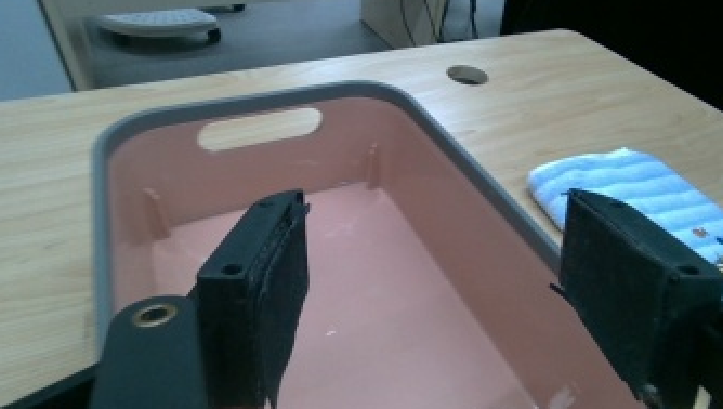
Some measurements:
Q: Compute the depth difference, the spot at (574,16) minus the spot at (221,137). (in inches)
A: ~37.8 in
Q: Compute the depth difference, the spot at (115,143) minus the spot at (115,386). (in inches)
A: ~8.5 in
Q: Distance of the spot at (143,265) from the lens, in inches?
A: ~11.0 in
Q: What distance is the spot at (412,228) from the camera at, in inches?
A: ~13.5 in
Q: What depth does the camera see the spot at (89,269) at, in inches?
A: ~12.1 in
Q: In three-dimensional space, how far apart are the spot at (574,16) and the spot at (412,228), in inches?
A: ~52.9 in
